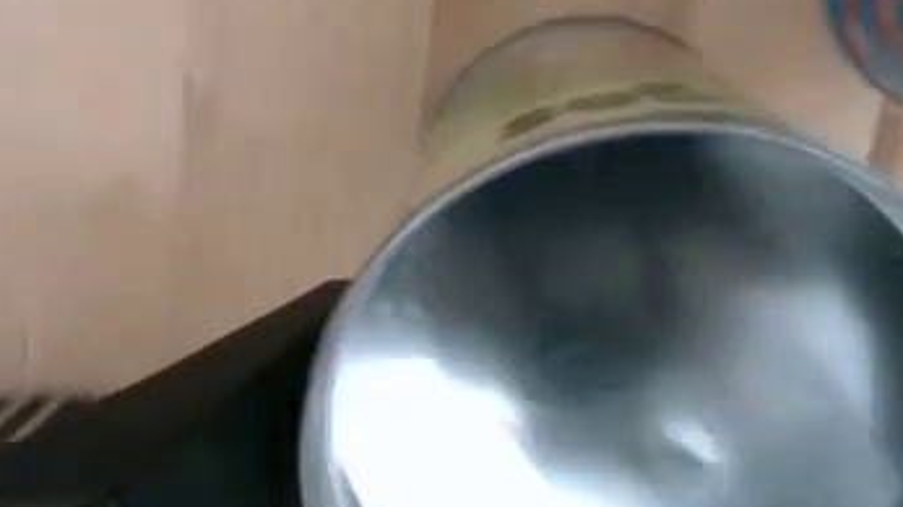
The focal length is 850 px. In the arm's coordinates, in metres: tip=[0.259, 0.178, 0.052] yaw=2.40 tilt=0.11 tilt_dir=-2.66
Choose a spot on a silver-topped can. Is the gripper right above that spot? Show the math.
Silver-topped can: pixel (654, 383)
Spot straight below the gripper: (653, 311)
Gap right in the image ≈ -0.003 m
Gap up in the image ≈ 0.002 m
Image right, in the arm's axes = (cos(yaw), sin(yaw)) = (cos(2.40), sin(2.40)) = (-0.737, 0.675)
Image up, in the arm's axes = (-sin(yaw), cos(yaw)) = (-0.675, -0.737)
Move = gap right · image right + gap up · image up = -0.003 · (-0.737, 0.675) + 0.002 · (-0.675, -0.737) = (0.001, -0.003) m
New position = tip + move = (0.259, 0.178) + (0.001, -0.003) = (0.260, 0.175) m
Length of the move = √(0.001² + (-0.003)²) = 0.003 m
Lined up (within 0.02 m)? 0.003 < 0.02, so yes
